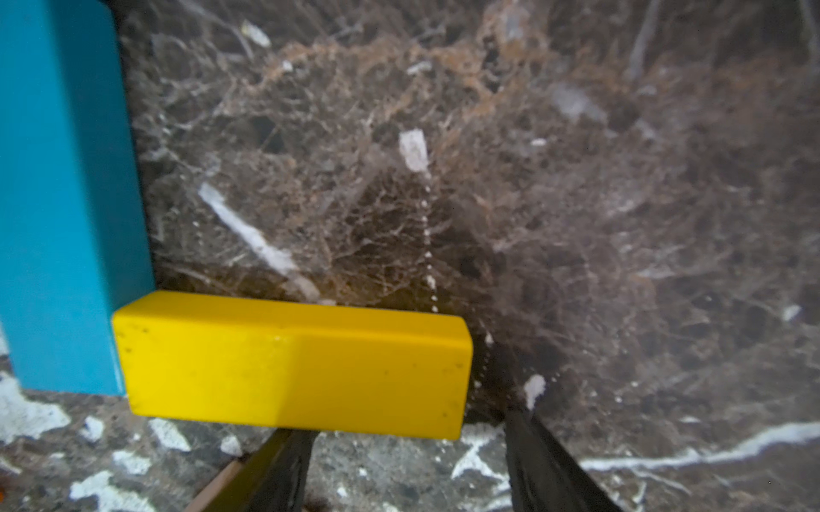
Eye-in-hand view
> How far should the fingers shift up or down, in the wrist frame, to be in line with the yellow block at 246,361?
a) down by 0.03m b) up by 0.03m
b)
> How far do I need to slide sideways to line up with the blue block at 75,258?
a) left by 0.08m b) right by 0.08m
a)
> Determine the vertical component, in the gripper camera image, of the blue block at 75,258's offset from the gripper's pointing line.
a) down by 0.06m b) up by 0.06m
b)
> Work out how far left or right the yellow block at 246,361 is from the claw.
a) left by 0.04m b) right by 0.04m
a)
